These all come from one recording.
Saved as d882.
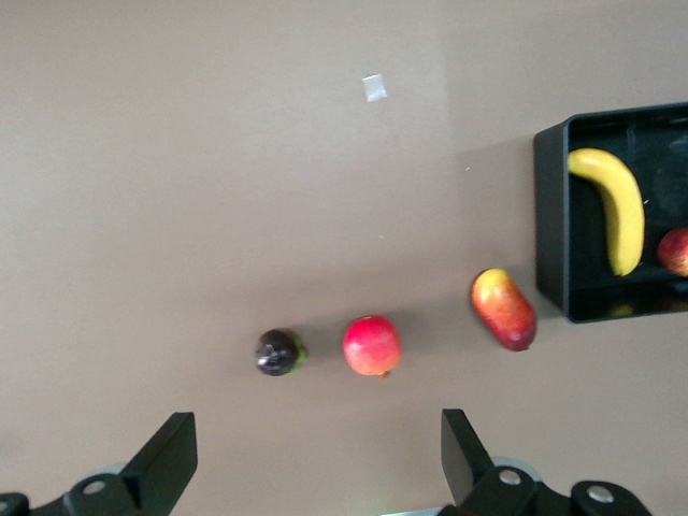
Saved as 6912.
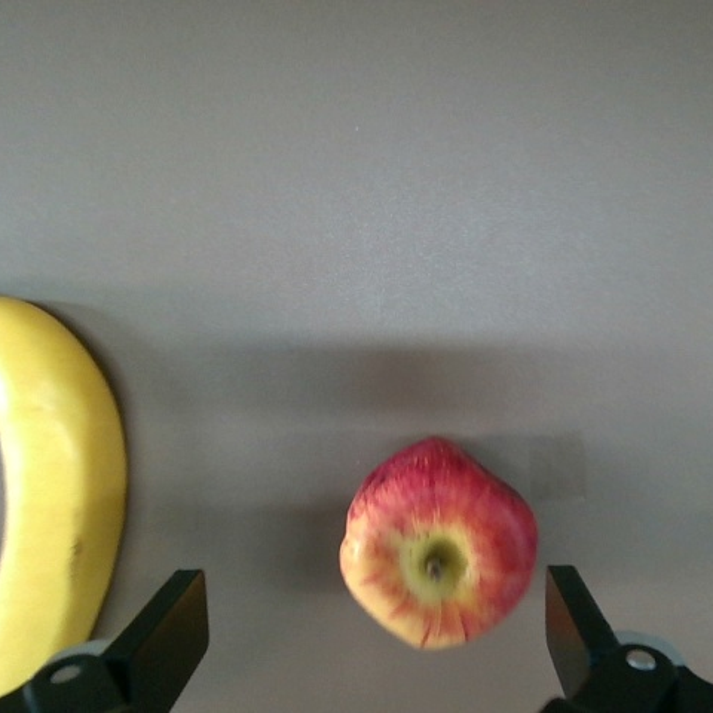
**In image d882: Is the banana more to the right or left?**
right

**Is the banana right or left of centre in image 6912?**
left

